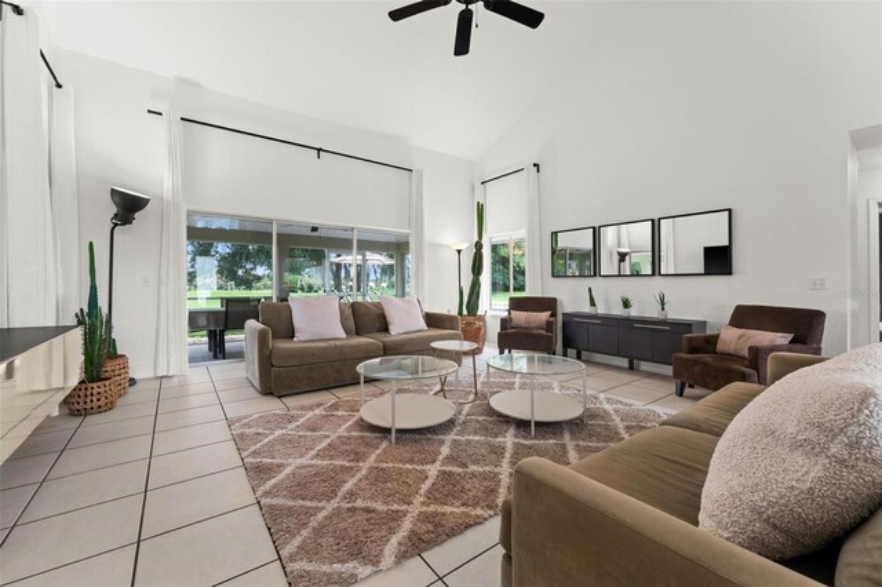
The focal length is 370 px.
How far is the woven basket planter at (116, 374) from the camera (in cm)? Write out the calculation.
Opposite edges: (118, 354), (121, 397)
Actual size ≈ 38.6 cm
Apparent size = √((121 - 118)² + (397 - 354)²) = 43 px
Depth = focal length · actual size / apparent size = 370 · 38.6 / 43 = 332.1 cm
